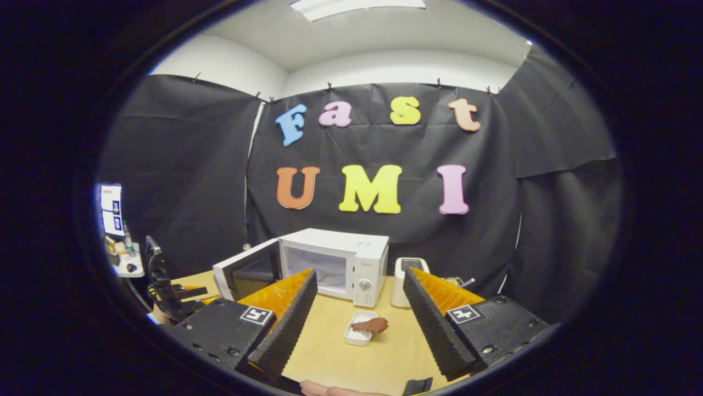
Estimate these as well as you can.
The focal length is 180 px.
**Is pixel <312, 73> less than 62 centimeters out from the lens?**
No

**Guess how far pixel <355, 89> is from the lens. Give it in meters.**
1.041 meters

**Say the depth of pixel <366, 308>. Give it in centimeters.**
53.5 centimeters

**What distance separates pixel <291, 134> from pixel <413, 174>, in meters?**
0.861 meters

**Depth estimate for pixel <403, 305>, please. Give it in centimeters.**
51.6 centimeters

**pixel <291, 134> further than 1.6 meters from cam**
No

